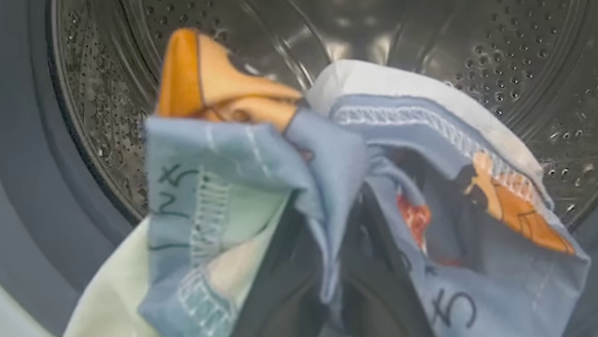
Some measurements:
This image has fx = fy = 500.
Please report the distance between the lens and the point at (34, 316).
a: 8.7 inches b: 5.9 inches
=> a
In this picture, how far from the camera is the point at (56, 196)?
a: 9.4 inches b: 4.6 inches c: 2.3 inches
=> a
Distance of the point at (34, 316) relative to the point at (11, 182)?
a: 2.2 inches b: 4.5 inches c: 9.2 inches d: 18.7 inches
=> a
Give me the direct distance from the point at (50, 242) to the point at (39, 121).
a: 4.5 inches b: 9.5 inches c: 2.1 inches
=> c
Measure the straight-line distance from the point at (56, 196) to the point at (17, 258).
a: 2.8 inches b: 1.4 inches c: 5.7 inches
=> b
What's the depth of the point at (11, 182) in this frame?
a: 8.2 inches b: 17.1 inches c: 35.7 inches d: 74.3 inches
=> a
